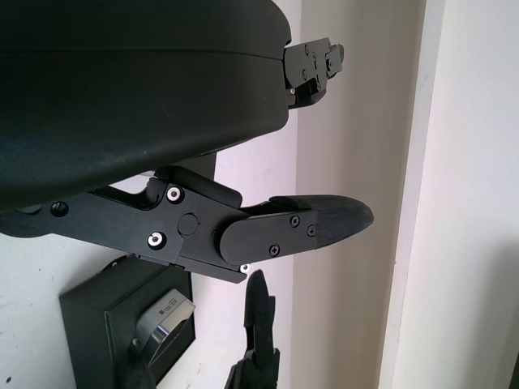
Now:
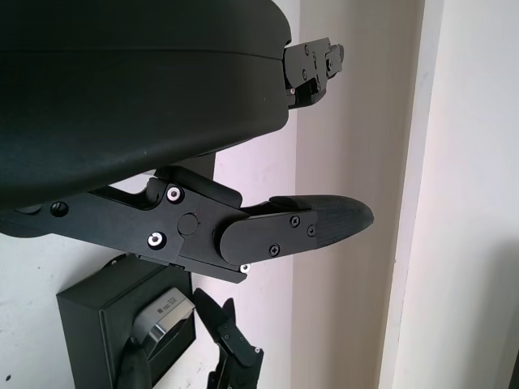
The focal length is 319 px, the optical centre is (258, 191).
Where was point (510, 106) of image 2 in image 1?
[510, 108]
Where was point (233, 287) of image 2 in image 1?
[232, 287]
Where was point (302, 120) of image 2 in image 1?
[302, 120]
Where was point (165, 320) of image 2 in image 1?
[166, 321]
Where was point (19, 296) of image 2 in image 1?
[20, 298]
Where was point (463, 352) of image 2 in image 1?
[463, 353]
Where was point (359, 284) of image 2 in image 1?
[359, 285]
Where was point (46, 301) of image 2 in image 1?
[47, 303]
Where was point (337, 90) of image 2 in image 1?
[337, 90]
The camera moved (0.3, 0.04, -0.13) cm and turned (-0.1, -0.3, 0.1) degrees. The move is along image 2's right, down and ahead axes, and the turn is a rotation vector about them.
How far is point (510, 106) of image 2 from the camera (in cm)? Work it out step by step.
Match in image 1: (510, 108)
Lens distortion: small
With the camera's turn undone = (510, 108) rotated by (0.1, 0.3, -0.1) degrees = (513, 107)
Parallax in x = 513 − 510 = 3 px, too small to triangulate
Estimated depth ≈ 53.7 cm
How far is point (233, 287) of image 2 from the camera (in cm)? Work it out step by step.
Match in image 1: (232, 287)
Lens distortion: small
With the camera's turn undone = (232, 287) rotated by (0.1, 0.3, -0.1) degrees = (234, 286)
Parallax in x = 234 − 233 = 1 px, too small to triangulate
Estimated depth ≈ 39.4 cm
